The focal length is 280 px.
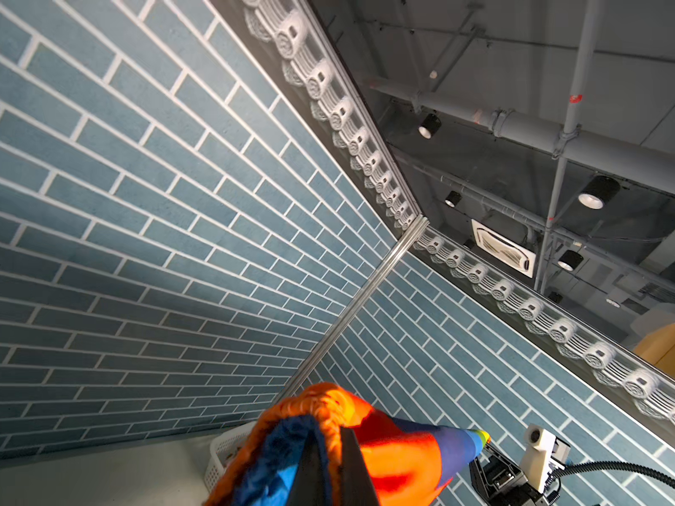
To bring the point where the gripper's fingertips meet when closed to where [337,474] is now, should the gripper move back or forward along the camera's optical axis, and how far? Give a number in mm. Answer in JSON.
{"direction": "back", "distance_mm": 20}

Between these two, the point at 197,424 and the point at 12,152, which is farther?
the point at 197,424

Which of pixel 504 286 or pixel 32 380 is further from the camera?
pixel 504 286

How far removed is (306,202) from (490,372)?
649 mm

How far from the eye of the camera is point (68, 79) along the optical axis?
324 mm

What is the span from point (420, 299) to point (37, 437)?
978 mm

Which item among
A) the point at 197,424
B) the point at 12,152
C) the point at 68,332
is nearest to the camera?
the point at 12,152

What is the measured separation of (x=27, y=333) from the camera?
1.396 feet

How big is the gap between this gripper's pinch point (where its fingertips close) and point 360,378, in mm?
938

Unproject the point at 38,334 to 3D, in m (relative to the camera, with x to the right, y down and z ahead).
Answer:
(-0.487, 0.123, 0.437)

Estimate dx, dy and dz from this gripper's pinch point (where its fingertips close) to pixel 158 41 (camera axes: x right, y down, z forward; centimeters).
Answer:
(-21.5, -29.8, 26.8)

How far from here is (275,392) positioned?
1.039m

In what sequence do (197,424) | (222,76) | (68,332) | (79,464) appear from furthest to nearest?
1. (197,424)
2. (79,464)
3. (68,332)
4. (222,76)

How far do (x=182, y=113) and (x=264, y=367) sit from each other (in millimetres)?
733

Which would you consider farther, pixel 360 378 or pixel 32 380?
pixel 360 378

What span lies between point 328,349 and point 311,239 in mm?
493

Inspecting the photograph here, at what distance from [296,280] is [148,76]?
508 mm

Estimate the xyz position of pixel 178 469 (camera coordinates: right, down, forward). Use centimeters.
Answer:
(-43.0, 54.7, 71.5)

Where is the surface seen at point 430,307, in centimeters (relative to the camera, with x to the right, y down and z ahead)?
(29.2, 16.7, 90.1)

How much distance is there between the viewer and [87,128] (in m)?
0.353

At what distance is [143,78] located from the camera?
1.196 feet

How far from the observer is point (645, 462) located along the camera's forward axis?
22.50 inches

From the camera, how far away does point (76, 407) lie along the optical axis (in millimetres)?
546

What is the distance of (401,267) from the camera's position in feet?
3.231

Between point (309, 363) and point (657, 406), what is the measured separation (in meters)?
0.898

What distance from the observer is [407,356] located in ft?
2.936

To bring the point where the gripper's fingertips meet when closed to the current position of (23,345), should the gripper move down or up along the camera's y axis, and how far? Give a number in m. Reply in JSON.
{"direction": "down", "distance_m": 0.081}
